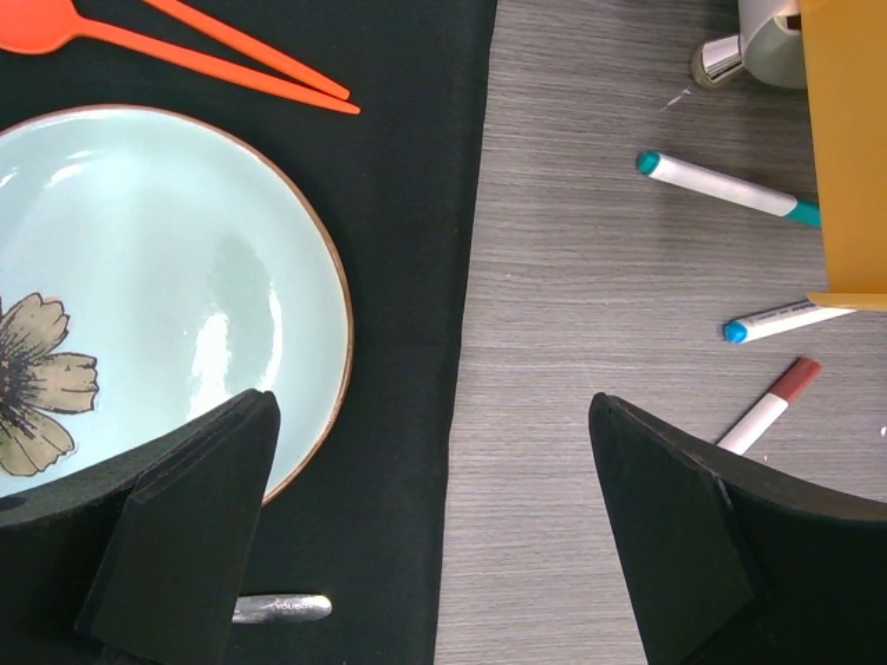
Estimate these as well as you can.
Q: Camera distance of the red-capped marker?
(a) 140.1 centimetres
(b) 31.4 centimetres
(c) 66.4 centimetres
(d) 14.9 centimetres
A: (b)
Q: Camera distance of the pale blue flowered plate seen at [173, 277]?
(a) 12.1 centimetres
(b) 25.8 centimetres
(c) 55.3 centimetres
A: (b)
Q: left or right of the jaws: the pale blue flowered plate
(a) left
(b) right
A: (a)
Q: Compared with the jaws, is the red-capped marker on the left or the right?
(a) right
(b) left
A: (a)
